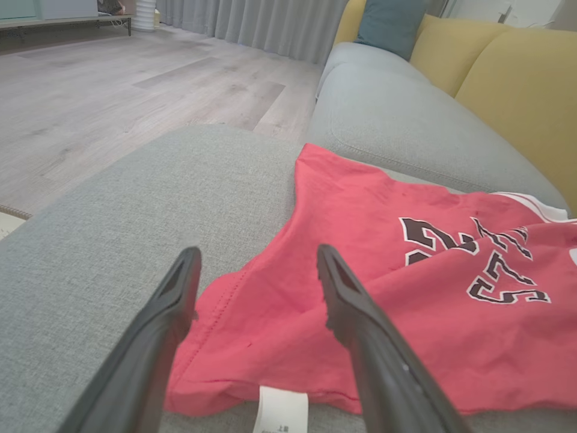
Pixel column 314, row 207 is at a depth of 27 cm.
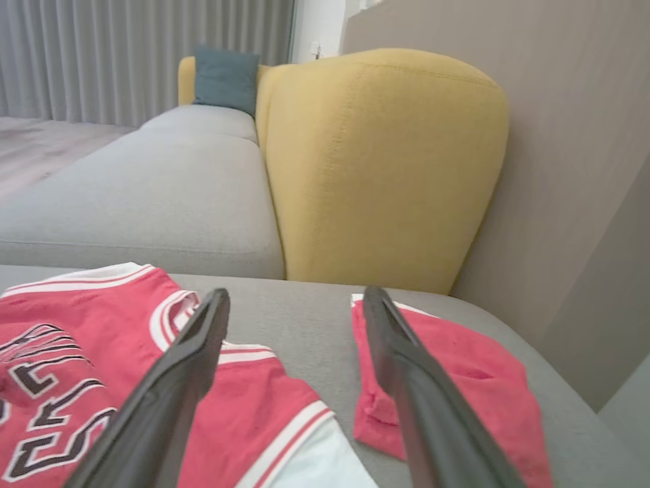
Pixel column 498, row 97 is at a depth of 52 cm.
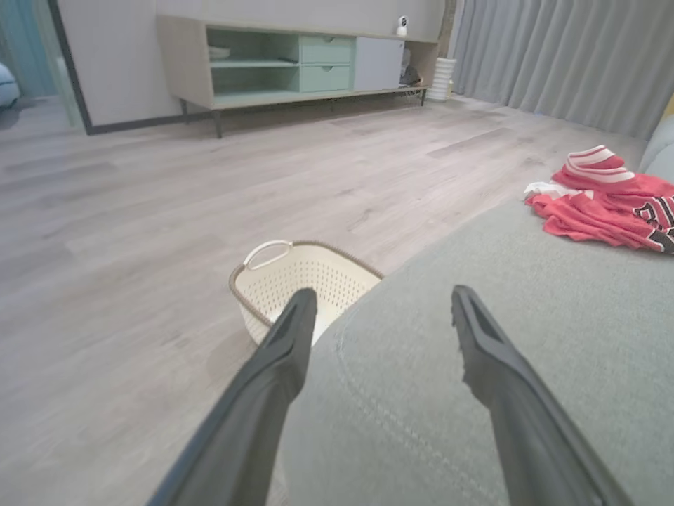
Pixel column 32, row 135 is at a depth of 176 cm.
